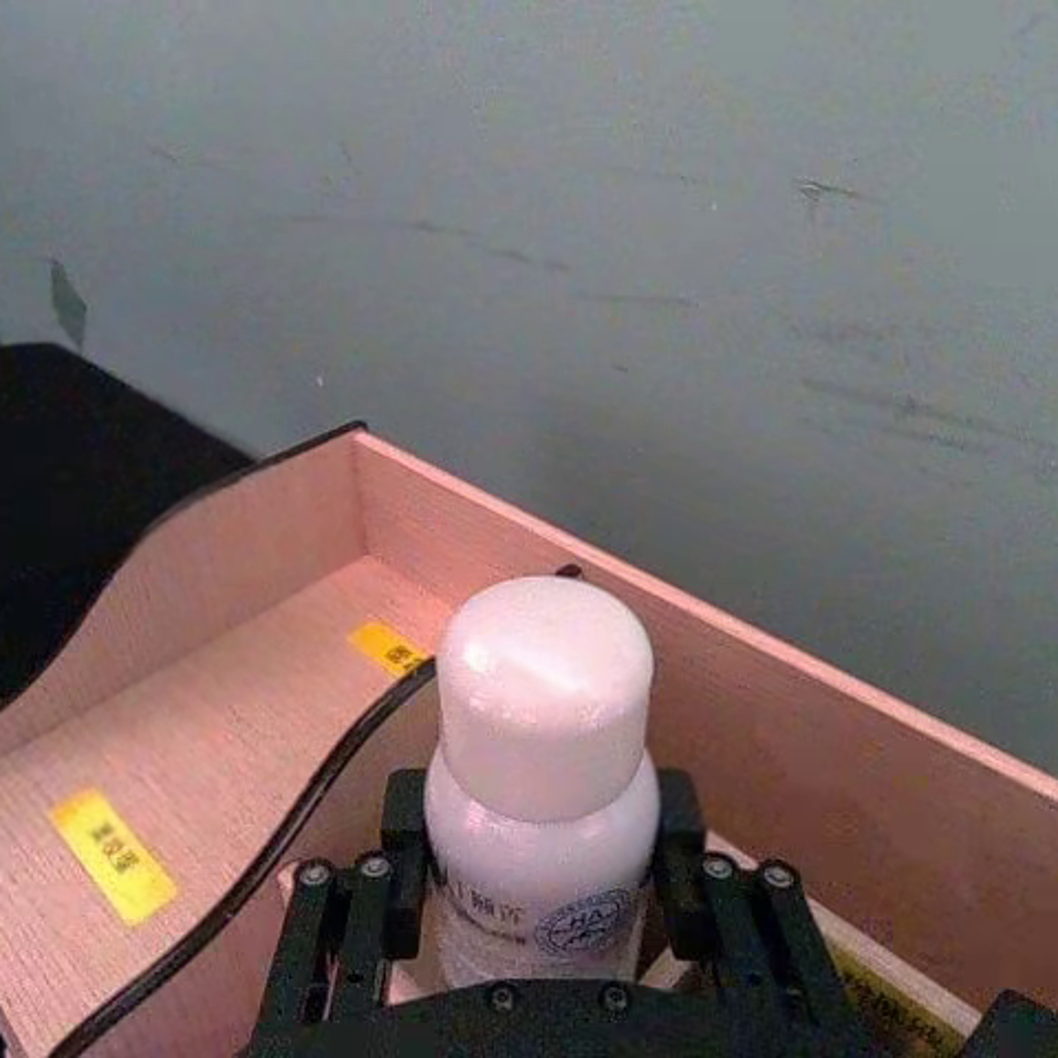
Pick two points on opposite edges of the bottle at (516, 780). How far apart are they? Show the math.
Actual span ≈ 3.8 cm
Endpoints: (427, 785), (656, 774)
Span in the image = sqrt((656 - 427)^2 + (785 - 774)^2) = 229 px
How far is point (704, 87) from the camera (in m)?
0.264
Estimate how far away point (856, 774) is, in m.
0.212
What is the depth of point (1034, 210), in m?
0.220
